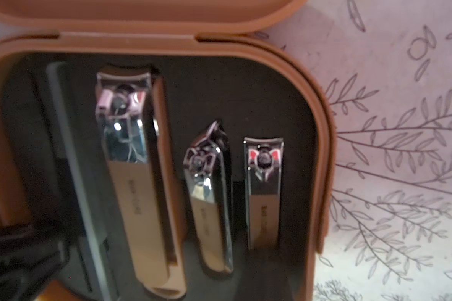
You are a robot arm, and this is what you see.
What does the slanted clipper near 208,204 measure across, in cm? roughly 1.3 centimetres
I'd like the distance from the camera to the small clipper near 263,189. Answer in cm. roughly 8.8 centimetres
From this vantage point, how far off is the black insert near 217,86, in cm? roughly 7.9 centimetres
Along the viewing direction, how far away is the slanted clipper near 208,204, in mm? roughly 87 millimetres
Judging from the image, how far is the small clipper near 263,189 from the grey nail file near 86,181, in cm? roughly 6.1 centimetres
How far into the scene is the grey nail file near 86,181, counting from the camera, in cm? roughly 8.8 centimetres
